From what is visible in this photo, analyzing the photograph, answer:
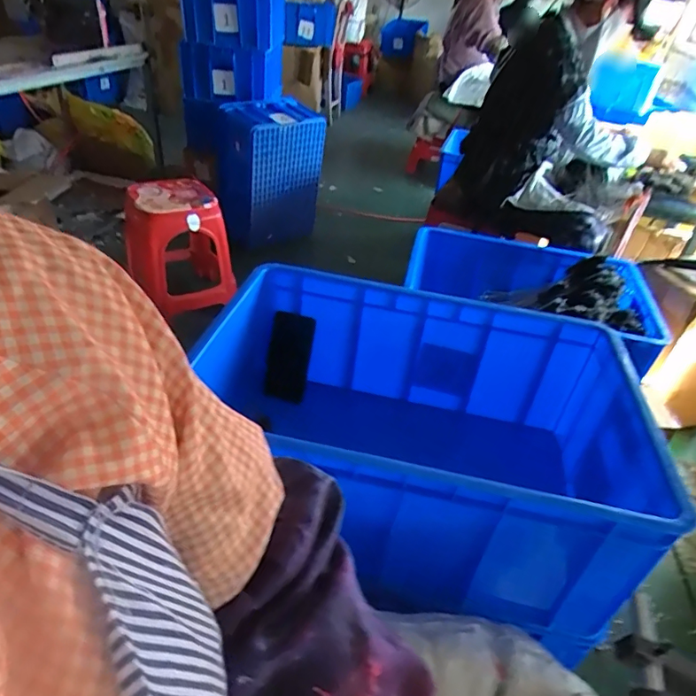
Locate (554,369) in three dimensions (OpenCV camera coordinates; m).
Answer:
(0.366, 0.038, 0.909)

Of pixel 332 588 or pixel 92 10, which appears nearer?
pixel 332 588

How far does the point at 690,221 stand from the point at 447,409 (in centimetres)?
129.6

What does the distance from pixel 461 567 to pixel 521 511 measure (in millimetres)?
151

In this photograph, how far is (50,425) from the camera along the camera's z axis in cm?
18.3

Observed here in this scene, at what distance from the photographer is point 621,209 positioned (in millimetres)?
1586

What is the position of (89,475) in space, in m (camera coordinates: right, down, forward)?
(-0.089, 0.044, 0.176)

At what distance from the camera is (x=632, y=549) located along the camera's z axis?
0.559m

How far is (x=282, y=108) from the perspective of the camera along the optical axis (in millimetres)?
2534

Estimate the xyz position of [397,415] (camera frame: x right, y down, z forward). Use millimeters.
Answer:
(97, 134, 1013)

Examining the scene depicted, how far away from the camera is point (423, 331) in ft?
3.043

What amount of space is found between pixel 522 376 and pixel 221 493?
0.774 m

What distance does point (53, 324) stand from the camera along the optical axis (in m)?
0.183

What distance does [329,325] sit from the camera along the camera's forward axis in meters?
0.965

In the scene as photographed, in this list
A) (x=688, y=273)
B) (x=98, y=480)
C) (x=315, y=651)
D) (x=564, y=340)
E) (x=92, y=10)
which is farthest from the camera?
(x=92, y=10)

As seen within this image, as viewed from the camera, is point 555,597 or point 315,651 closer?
point 315,651

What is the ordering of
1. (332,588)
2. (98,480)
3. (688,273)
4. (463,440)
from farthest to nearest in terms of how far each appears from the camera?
(688,273) > (463,440) > (332,588) > (98,480)

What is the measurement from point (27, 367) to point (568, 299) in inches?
48.46

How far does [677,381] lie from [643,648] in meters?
1.564

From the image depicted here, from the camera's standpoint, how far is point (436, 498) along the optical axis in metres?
0.575

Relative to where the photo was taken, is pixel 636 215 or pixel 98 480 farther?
pixel 636 215

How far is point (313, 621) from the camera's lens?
0.924 feet

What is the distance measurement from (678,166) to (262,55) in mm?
1940
